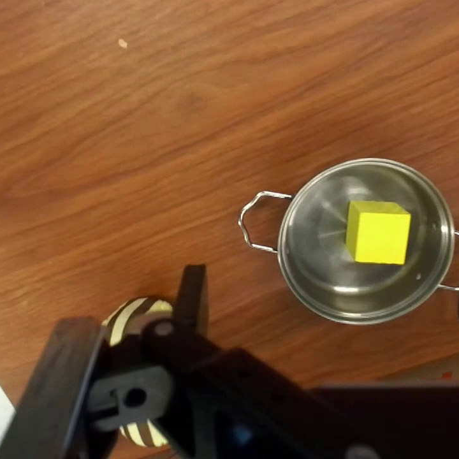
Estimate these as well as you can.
How far is the bowl from where the picture was taken?
(A) 61 cm (B) 31 cm
B
Teleop here, how wide is the block so I can set the jaws?
(A) 5 cm (B) 4 cm
B
I'd like the distance from the camera to the block.
(A) 104 cm (B) 28 cm (C) 203 cm (D) 54 cm
B
